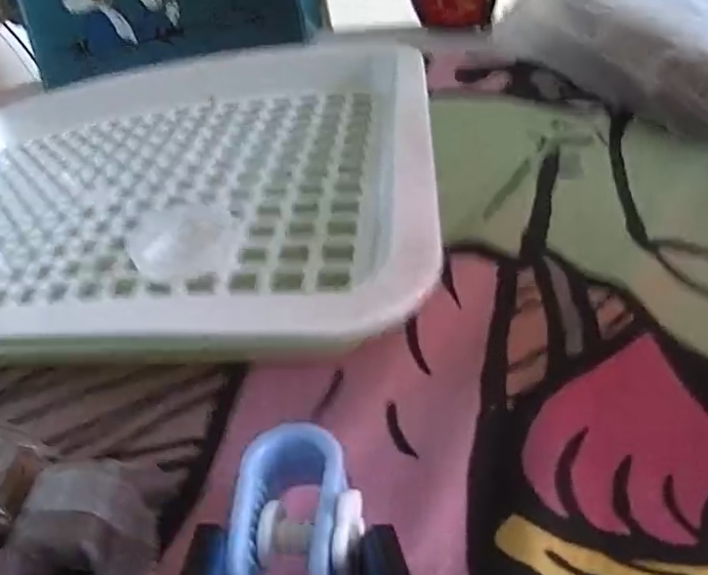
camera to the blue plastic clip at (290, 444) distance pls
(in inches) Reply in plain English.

Roughly 4.8 in.

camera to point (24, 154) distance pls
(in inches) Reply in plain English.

Roughly 13.9 in.

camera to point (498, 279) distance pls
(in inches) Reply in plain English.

Roughly 8.3 in.

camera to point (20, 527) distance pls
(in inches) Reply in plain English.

Roughly 5.0 in.

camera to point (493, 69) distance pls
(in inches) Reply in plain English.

Roughly 15.1 in.

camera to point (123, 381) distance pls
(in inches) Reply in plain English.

Roughly 7.5 in.

